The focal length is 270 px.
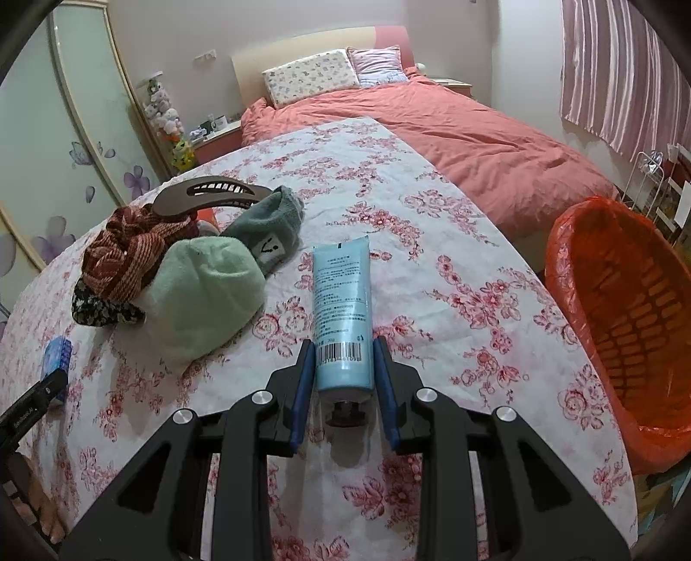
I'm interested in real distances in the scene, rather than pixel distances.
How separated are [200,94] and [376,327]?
2.407 m

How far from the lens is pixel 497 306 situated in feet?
0.442

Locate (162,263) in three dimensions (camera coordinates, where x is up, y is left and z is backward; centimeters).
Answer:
(1.0, 10.3, -12.5)

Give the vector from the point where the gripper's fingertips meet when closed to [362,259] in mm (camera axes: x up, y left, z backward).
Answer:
(48, -7, -7)

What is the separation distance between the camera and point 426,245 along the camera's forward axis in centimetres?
17.3

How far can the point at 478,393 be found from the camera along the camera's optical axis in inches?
4.24

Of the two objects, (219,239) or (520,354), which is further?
(219,239)

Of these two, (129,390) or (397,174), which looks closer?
(129,390)

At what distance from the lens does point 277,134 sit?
1.156 m

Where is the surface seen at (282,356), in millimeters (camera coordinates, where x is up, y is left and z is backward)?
(-40, 34, -137)

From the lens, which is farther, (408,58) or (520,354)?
(408,58)

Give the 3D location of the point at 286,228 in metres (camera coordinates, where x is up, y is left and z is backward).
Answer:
(0.037, 0.041, -0.180)

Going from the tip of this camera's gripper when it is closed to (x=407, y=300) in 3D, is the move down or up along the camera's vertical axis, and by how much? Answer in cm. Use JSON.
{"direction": "up", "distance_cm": 2.5}

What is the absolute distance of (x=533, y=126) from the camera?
1879 mm

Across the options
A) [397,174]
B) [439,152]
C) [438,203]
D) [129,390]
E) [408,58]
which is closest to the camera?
[129,390]

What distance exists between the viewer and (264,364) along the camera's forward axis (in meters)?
0.135

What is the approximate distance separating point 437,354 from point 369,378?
43 mm

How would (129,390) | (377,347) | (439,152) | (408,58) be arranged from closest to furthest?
(377,347)
(129,390)
(439,152)
(408,58)

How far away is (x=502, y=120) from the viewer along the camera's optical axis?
1.012m

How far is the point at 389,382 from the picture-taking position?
0.085 metres

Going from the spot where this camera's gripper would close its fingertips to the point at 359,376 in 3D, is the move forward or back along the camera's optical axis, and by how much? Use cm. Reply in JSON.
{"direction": "back", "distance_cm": 3.0}

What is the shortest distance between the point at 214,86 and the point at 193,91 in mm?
191

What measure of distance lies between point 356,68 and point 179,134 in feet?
4.956

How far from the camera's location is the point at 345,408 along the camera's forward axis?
0.100 m

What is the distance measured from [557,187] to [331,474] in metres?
0.932

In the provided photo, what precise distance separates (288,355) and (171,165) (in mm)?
2477

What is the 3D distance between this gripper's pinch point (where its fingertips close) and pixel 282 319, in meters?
0.046
